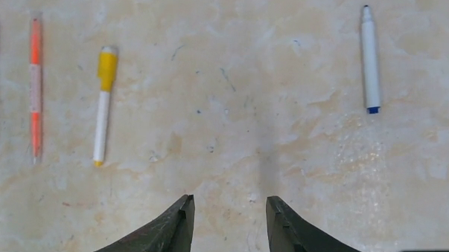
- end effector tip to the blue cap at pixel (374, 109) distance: 6 inches.
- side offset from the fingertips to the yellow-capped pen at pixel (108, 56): 5 inches left.
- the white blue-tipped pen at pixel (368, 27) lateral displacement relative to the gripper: 4 inches right.
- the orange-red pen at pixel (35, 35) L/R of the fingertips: Left.
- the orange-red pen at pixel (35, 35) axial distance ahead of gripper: 8 inches.
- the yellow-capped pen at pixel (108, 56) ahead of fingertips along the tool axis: 6 inches.
